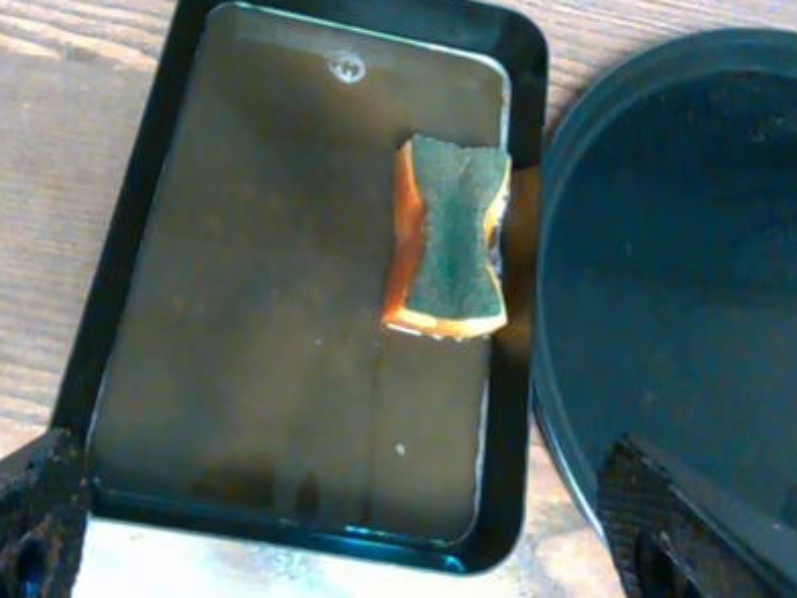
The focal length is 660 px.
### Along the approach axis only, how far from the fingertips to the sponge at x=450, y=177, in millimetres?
About 228 mm

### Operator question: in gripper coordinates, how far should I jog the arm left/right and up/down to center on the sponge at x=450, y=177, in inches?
Right 2.0 in, down 1.7 in

